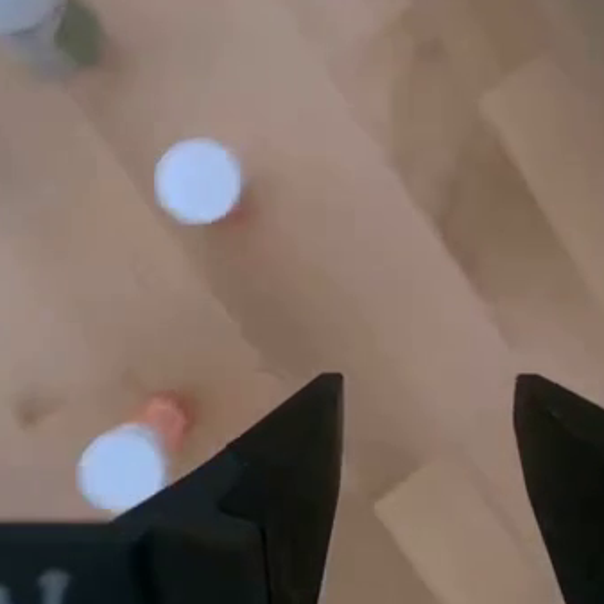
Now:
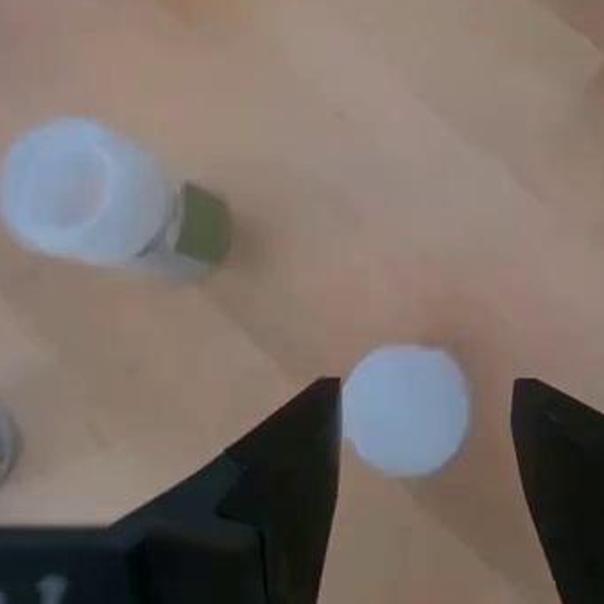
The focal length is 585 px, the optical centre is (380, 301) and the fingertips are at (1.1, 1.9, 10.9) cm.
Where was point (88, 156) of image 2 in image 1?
out of view
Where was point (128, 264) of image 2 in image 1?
[6, 38]
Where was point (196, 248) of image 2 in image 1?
[70, 46]
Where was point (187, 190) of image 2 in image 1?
out of view
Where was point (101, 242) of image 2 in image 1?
out of view
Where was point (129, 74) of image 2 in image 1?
out of view
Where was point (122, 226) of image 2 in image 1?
[19, 4]
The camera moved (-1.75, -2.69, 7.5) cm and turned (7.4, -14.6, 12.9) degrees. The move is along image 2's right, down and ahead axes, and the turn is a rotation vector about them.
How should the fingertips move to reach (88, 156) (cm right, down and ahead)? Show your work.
Match in image 1: out of view, so can't triangulate
Depth ≈ 12.6 cm
Right of the camera = (x - centre x) × depth / focal length = (88 - 380) × 12.6 / 585 = -6.3 cm
Down from the camera = (y - centre y) × depth / focal length = (156 - 301) × 12.6 / 585 = -3.1 cm
Offset = (right, down, depth) - fingertips = (-6.3, -3.1, 12.6) - (1.1, 1.9, 10.9) = (-7.4, -5.0, 1.7) cm
If I closed now, would that point be between the fingertips? no
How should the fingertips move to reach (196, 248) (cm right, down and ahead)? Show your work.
Match in image 1: (70, 46)
Lens distortion: small
Without the rotation = (70, 46) rotated by (-7.4, 14.6, -12.9) degrees = (215, 200)
Parallax in y = 200 - 248 = -48 px
Pixels from centre = 200 - 301 = -101 px
Depth = (focal length × move down - pixels from centre × move ahead) / parallax = (585 × (-2.69) - (-101) × 7.5) / (-48) = (-1573.65 - (-757.5)) / (-48) = -816.15 / (-48) = 17.0 cm
Right of the camera = (x - centre x) × depth / focal length = (196 - 380) × 17.0 / 585 = -5.3 cm
Down from the camera = (y - centre y) × depth / focal length = (248 - 301) × 17.0 / 585 = -1.5 cm
Offset = (right, down, depth) - fingertips = (-5.3, -1.5, 17.0) - (1.1, 1.9, 10.9) = (-6.4, -3.4, 6.1) cm
If I closed now, would that point be between the fingertips? no
